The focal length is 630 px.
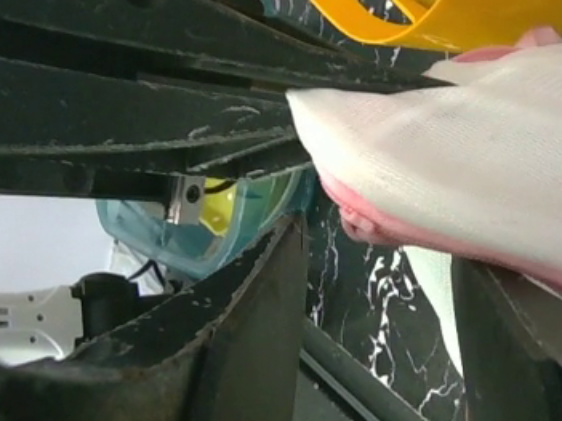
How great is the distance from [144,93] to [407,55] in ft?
1.055

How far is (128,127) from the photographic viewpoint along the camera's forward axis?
148 millimetres

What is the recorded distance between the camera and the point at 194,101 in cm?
14.9

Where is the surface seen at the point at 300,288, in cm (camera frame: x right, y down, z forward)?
(0.4, 1.6, 13.2)

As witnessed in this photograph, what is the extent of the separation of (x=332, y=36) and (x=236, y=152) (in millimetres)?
368

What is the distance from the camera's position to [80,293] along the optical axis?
60.8cm

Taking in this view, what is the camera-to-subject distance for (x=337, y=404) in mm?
500

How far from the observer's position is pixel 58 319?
58.1cm

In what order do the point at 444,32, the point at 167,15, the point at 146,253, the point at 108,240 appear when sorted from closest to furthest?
the point at 167,15 → the point at 444,32 → the point at 146,253 → the point at 108,240

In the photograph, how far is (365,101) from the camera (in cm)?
14.3

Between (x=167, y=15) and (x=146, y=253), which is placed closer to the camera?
(x=167, y=15)

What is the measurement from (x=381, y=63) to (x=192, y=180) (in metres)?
0.294

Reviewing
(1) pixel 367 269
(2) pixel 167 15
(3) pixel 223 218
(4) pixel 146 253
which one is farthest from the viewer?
(4) pixel 146 253

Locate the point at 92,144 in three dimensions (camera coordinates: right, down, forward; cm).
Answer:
(-4.2, -1.5, 14.7)

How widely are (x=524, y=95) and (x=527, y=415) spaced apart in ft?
0.286

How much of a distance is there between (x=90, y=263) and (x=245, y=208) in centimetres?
55.0

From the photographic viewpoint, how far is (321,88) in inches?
5.87

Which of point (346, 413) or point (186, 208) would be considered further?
point (346, 413)

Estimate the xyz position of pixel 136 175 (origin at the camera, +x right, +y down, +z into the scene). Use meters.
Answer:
(-0.043, -0.011, 0.197)

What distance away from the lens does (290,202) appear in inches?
21.06

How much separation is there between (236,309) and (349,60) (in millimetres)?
77

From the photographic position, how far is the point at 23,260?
0.909m

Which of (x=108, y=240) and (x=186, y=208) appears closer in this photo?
(x=186, y=208)
